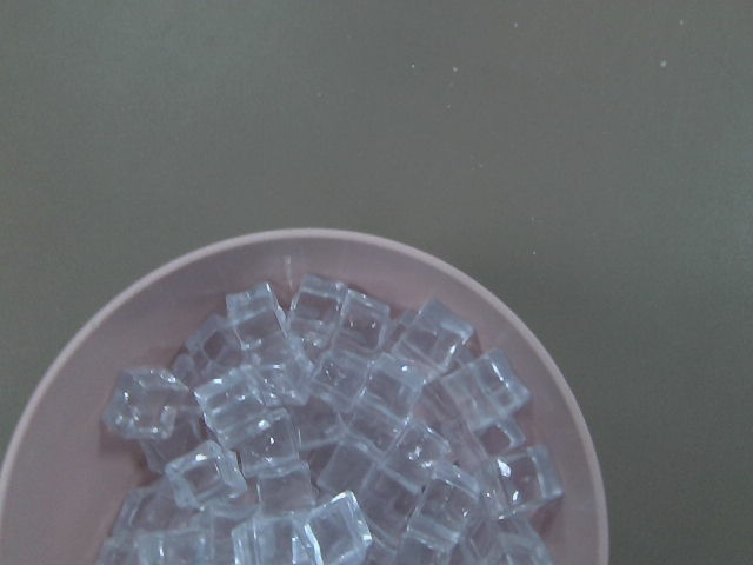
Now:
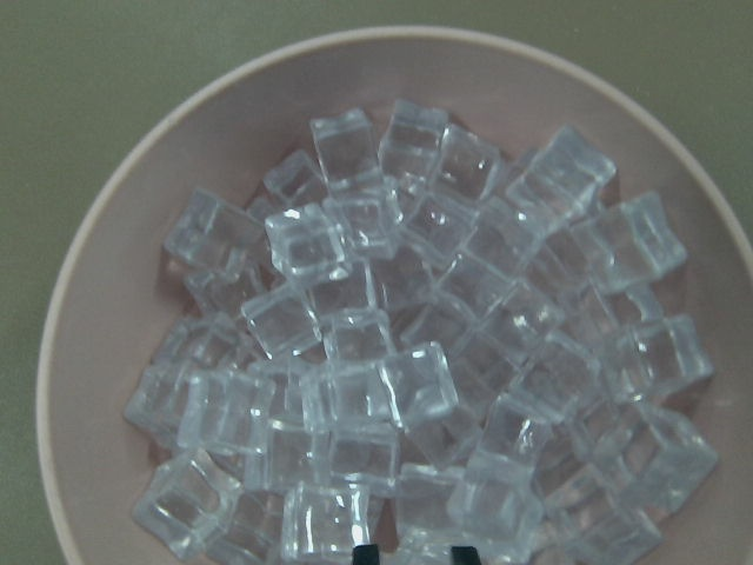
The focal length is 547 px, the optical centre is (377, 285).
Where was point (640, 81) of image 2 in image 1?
[509, 209]
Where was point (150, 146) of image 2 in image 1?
[86, 346]
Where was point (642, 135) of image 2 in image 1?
[486, 309]
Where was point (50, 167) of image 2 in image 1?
out of view
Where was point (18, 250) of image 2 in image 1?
out of view
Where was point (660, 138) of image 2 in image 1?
[497, 314]
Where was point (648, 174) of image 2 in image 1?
[495, 334]
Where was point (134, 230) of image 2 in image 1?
[76, 409]
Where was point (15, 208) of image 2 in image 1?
out of view
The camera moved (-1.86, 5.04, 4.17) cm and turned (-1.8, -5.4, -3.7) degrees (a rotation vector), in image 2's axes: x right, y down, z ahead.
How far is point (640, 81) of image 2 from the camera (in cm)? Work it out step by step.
Same point in image 1: (509, 209)
Lens distortion: small
With the camera's turn undone = (509, 209) rotated by (1.8, 5.4, 3.7) degrees = (571, 200)
Shift in y = 200 - 81 = 119 px
Pixels from centre = 200 - 285 = -85 px
Depth = (focal length * move down - pixels from centre * move ahead) / shift = (547 * 5.04 - (-85) * 4.17) / 119 = (2756.88 - (-354.45)) / 119 = 3111.33 / 119 = 26.1 cm
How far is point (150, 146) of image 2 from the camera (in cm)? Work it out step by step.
Same point in image 1: (86, 346)
Lens distortion: small
With the camera's turn undone = (86, 346) rotated by (1.8, 5.4, 3.7) degrees = (147, 310)
Shift in y = 310 - 146 = 164 px
Pixels from centre = 310 - 285 = 25 px
Depth = (focal length * move down - pixels from centre * move ahead) / shift = (547 * 5.04 - 25 * 4.17) / 164 = (2756.88 - 104.25) / 164 = 2652.63 / 164 = 16.2 cm
